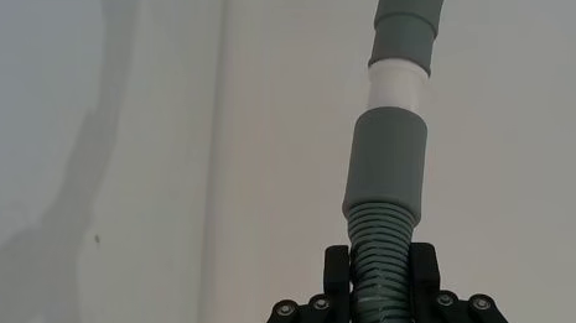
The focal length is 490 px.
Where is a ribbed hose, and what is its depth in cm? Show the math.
Location: (379, 227)
Edges: (355, 282), (408, 281)
Span in the image = sqrt((408 - 355)**2 + (282 - 281)**2) = 53 px
Real span ~ 1.8 cm
Depth = focal length * real span / span in the image = 490 * 1.8 / 53 = 16.6 cm
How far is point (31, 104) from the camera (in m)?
0.233
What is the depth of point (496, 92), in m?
0.498
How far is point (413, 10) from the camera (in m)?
0.190
